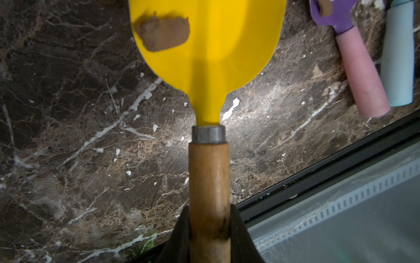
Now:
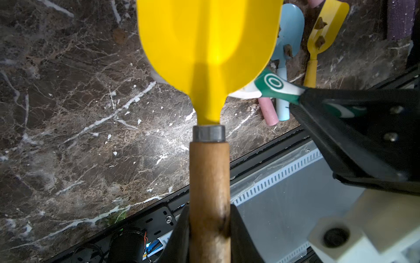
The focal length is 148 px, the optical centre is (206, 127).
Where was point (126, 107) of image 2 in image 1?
[134, 109]
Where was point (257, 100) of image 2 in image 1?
[344, 74]
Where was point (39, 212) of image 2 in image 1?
[55, 242]
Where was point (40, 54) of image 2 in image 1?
[3, 41]
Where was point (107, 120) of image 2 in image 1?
[112, 130]
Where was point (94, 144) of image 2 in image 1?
[100, 163]
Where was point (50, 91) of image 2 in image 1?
[30, 96]
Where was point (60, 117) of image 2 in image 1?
[52, 131]
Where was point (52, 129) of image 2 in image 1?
[45, 147]
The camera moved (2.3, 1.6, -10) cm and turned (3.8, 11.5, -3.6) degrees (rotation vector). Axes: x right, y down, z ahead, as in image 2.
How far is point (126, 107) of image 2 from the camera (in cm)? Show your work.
Match in image 1: (134, 109)
Lens distortion: small
With the camera's turn undone = (134, 109) rotated by (-3.8, -11.5, 3.6) degrees = (95, 111)
Shift in x = 95 − 126 = -31 px
Pixels from centre = 95 − 206 = -111 px
Depth = (focal length × move right − pixels from centre × move ahead) / shift = (148 × 2.3 − (-111) × (-10)) / (-31) = (340.4 − 1110) / (-31) = -769.6 / (-31) = 24.8 cm
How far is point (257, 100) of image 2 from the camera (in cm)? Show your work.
Match in image 1: (344, 74)
Lens distortion: small
With the camera's turn undone = (344, 74) rotated by (-3.8, -11.5, 3.6) degrees = (297, 98)
Shift in x = 297 − 257 = 40 px
Pixels from centre = 297 − 206 = 91 px
Depth = (focal length × move right − pixels from centre × move ahead) / shift = (148 × 2.3 − 91 × (-10)) / 40 = (340.4 − (-910)) / 40 = 1250.4 / 40 = 31.3 cm
